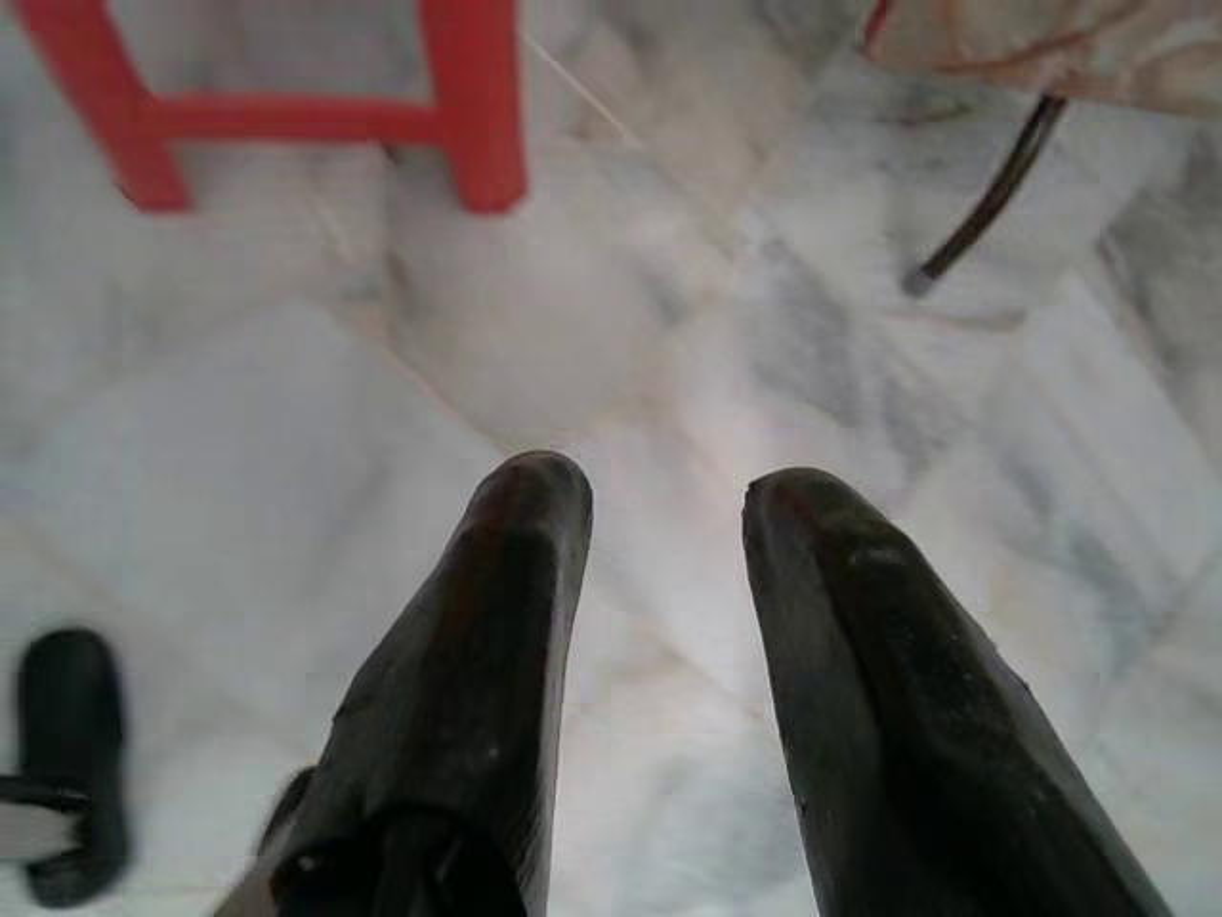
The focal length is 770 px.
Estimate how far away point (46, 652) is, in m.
0.589
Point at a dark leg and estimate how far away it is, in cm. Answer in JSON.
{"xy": [1037, 128], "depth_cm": 65.0}
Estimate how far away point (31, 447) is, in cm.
61.3
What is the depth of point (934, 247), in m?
0.801
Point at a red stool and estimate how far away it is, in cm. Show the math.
Position in the image: (472, 119)
Opposite edges: (77, 106), (520, 106)
Span in pixels = 520 - 77 = 443 px
Physical span ≈ 30.2 cm
Distance from the camera = focal length * physical span / span in pixels = 770 * 30.2 / 443 = 52.5 cm
